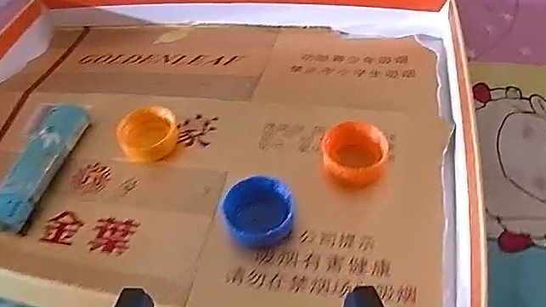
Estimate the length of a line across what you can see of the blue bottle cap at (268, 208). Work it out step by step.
Actual size ≈ 3.1 cm
Endpoints: (225, 223), (293, 200)
Size in the image = √((293 − 225)² + (223 − 200)²) = 72 px
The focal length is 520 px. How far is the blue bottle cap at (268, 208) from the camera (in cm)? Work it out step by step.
Distance = focal length × actual size / size in the image = 520 × 3.1 / 72 = 22.4 cm
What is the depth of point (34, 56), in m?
0.360
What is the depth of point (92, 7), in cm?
36.2
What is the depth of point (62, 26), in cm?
38.0
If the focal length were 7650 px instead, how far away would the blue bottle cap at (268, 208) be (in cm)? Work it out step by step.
Distance = focal length × actual size / size in the image = 7650 × 3.1 / 72 = 329.4 cm
